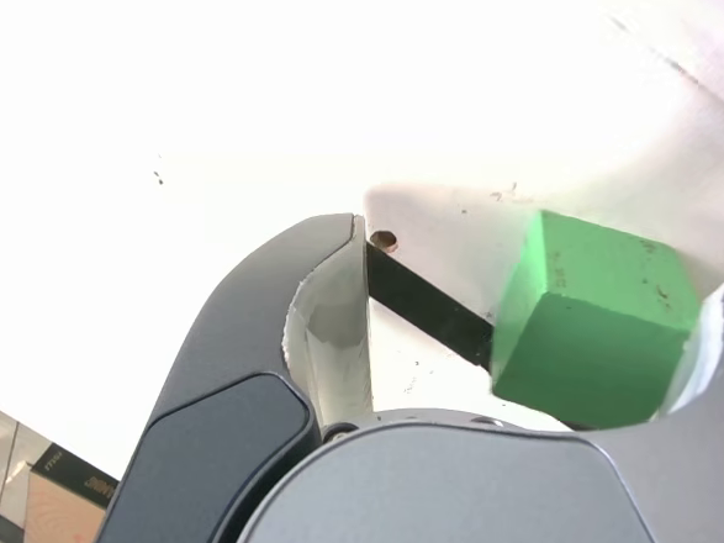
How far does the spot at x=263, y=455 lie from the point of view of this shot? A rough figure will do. 0.06 meters
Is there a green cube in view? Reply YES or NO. YES
